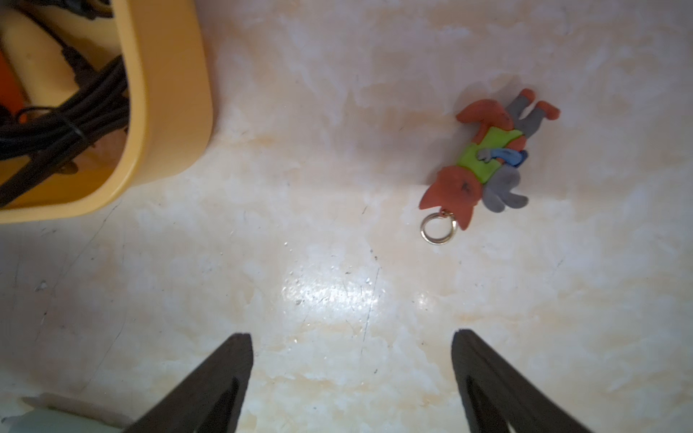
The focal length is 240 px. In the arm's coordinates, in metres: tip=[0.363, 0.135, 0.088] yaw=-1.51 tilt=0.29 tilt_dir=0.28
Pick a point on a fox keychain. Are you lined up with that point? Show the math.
Fox keychain: pixel (484, 175)
Spot straight below the gripper: (356, 268)
Offset right in the picture ≈ 0.071 m
Offset up in the picture ≈ 0.063 m
Picture right, in the arm's axes = (cos(yaw), sin(yaw)) = (cos(-1.51), sin(-1.51)) = (0.061, -0.998)
Picture up, in the arm's axes = (-sin(yaw), cos(yaw)) = (0.998, 0.061)
Move = offset right × picture right + offset up × picture up = 0.071 × (0.061, -0.998) + 0.063 × (0.998, 0.061) = (0.067, -0.067) m
New position = tip + move = (0.363, 0.135) + (0.067, -0.067) = (0.430, 0.068) m
Length of the move = √(0.067² + (-0.067)²) = 0.095 m
Lined up (within 0.02 m)? 0.095 ≥ 0.02, so no
